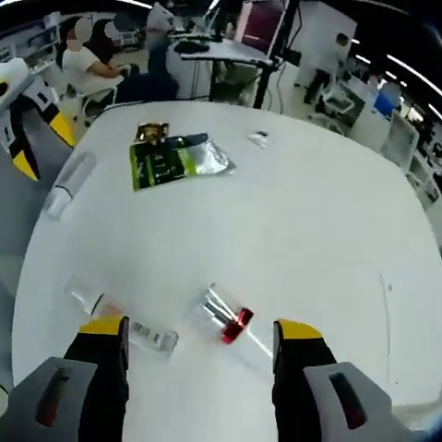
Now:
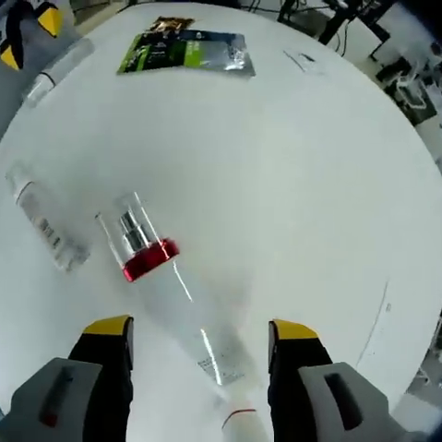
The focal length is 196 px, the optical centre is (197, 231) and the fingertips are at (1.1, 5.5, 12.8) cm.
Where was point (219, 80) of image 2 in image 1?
[215, 181]
